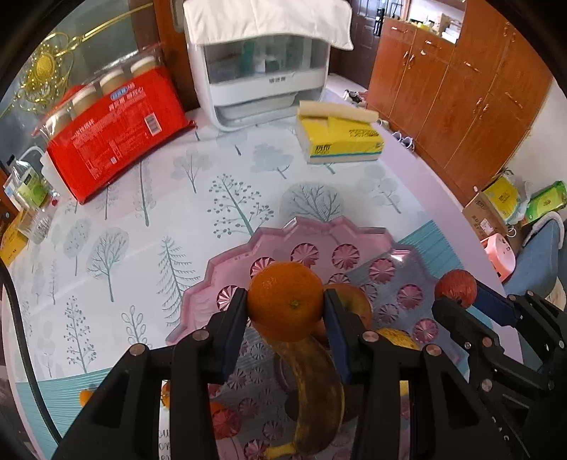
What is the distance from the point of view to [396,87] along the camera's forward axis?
1.331m

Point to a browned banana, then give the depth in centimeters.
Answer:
[315,386], 13.1 centimeters

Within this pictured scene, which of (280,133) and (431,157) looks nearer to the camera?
(280,133)

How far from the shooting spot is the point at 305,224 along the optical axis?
0.685ft

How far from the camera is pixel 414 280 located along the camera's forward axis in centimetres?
19.5

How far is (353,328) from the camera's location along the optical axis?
8.4 cm

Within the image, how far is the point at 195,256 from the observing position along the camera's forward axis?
26.5cm

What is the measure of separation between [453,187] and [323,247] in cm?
174.5

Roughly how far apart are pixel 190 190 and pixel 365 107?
218.1 centimetres

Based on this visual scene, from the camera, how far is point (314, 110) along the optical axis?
11.54 inches

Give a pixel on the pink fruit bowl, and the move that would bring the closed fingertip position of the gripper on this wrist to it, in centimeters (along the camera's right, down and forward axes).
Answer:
(247, 255), offset (-3.1, -2.1, 6.9)

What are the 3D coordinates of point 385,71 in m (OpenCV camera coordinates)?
(0.903, -1.479, 1.320)

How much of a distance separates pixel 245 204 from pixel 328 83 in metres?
2.734

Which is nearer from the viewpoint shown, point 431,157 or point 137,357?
point 137,357

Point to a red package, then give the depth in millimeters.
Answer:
[113,138], 277 millimeters

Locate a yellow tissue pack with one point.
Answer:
(338, 142)

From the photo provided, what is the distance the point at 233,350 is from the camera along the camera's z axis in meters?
0.080

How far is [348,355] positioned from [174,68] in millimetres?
565

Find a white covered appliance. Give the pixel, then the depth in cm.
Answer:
[265, 64], 28.8 cm

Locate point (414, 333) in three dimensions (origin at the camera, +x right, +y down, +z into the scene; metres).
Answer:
(0.141, 0.100, 0.187)

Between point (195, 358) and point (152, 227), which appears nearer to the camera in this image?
point (195, 358)

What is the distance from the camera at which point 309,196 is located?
1.022 feet
